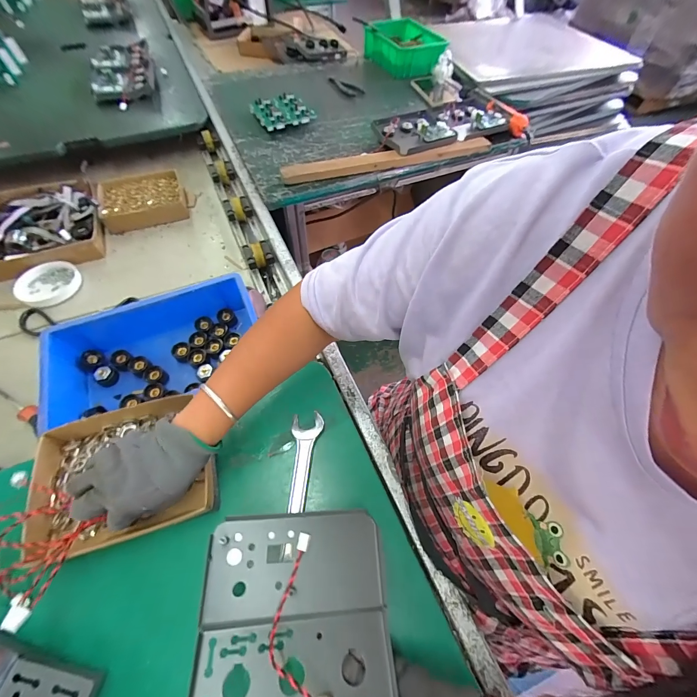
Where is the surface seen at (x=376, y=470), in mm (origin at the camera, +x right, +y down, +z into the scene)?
(35, 152, 398)

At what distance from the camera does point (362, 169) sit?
697 mm

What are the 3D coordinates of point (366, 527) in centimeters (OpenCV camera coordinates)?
(1.8, 17.9, 31.9)

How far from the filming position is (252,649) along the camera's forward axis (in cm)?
26.2

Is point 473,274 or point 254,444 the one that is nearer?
point 473,274

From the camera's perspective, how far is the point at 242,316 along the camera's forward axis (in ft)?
1.948

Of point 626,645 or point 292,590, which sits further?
point 292,590

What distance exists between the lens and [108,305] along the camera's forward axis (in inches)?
23.89

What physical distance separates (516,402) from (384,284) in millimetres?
127

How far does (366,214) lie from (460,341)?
99.2 cm

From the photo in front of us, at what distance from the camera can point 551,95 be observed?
40.90 inches

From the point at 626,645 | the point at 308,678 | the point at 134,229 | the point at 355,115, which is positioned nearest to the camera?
the point at 626,645

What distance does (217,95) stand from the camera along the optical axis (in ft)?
2.873

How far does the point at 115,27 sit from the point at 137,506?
1526mm

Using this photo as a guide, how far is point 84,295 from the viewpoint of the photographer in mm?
607

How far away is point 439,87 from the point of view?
0.966 meters

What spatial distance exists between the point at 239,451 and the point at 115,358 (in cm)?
29.8

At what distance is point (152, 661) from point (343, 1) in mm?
2034

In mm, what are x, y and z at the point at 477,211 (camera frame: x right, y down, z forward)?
(79, -83, 195)

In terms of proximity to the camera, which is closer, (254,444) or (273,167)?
(254,444)

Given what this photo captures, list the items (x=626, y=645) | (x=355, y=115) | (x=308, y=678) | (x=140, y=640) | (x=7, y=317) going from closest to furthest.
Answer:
(x=626, y=645) → (x=308, y=678) → (x=140, y=640) → (x=7, y=317) → (x=355, y=115)

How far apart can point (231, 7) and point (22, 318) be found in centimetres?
124.5

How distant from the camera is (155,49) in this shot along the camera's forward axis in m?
1.035
